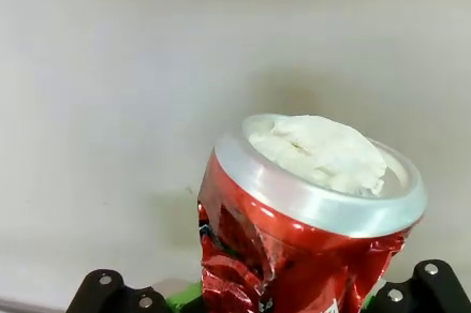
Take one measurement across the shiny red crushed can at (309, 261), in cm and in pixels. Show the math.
Physical span: about 5.4 cm
Edges: (201, 231), (377, 280)
Apparent span = sqrt((377 - 201)^2 + (280 - 231)^2) = 183 px
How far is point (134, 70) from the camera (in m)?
0.162
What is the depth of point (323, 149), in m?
0.109
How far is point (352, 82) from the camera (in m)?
0.163
